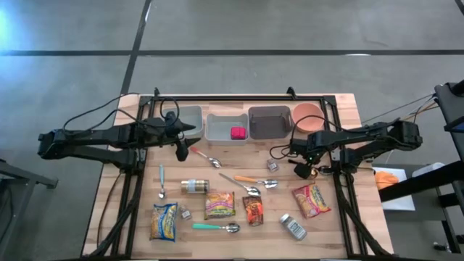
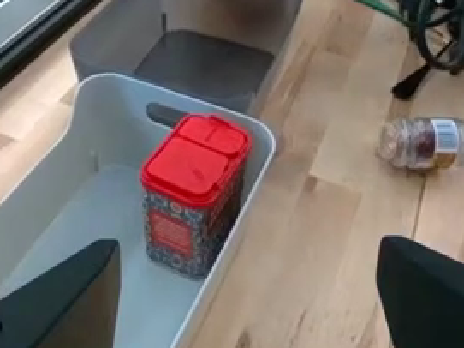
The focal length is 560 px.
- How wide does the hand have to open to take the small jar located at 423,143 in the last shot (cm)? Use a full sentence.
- The width across the small jar located at 423,143 in the last shot works out to 4.1 centimetres.
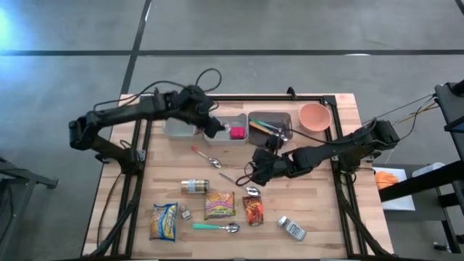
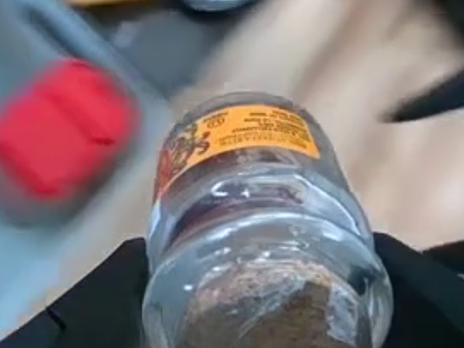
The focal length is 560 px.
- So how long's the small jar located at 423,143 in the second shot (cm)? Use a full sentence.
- The longest measurement of the small jar located at 423,143 in the second shot is around 6.2 centimetres.
